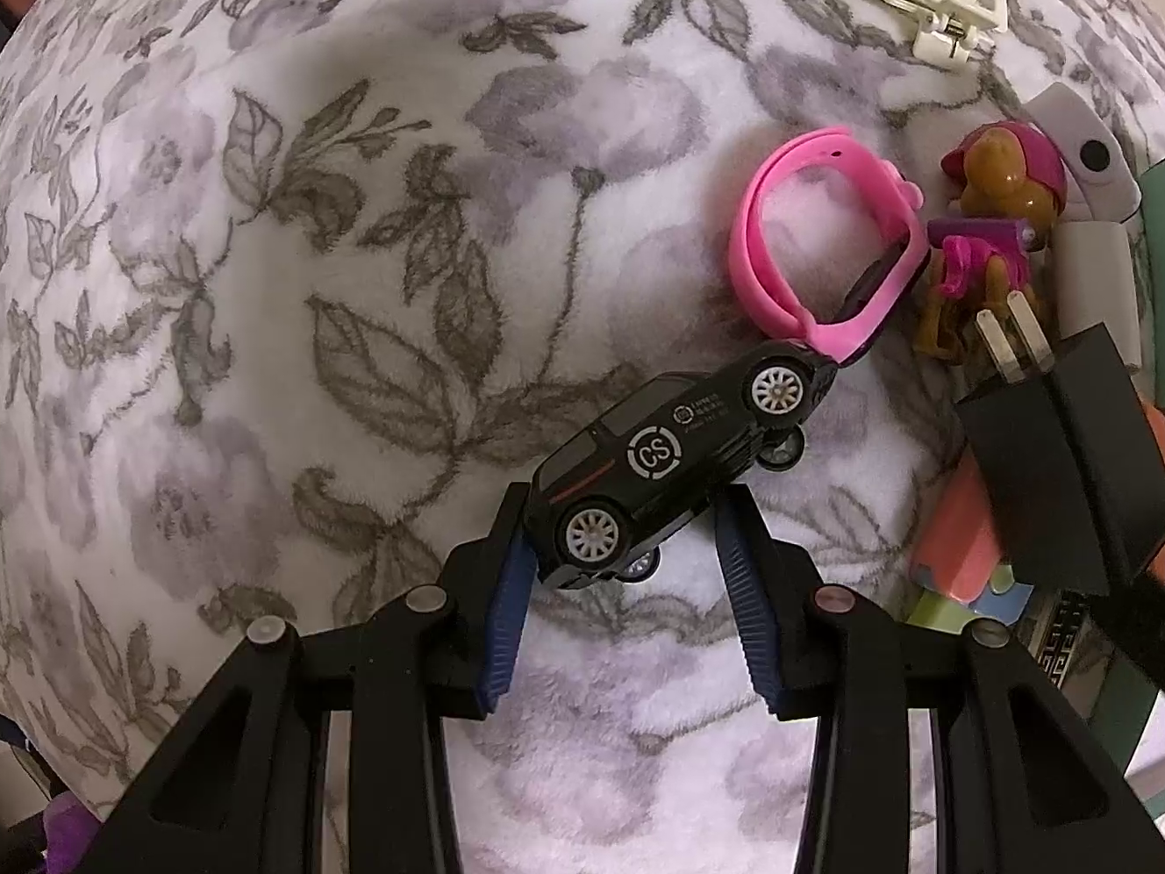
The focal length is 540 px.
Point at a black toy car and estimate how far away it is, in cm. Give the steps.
Pixel: (632, 476)
Endpoints: (538, 561), (814, 351)
Size in the image = √((814 − 538)² + (561 − 351)²) = 347 px
Actual size ≈ 6.8 cm
Distance from the camera = focal length × actual size / size in the image = 540 × 6.8 / 347 = 10.6 cm
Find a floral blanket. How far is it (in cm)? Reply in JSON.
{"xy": [364, 160], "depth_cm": 13.6}
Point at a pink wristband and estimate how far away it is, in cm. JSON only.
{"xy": [890, 199], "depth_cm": 12.9}
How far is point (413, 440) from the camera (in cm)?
12.5
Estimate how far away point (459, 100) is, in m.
0.14
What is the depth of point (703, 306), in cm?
13.3
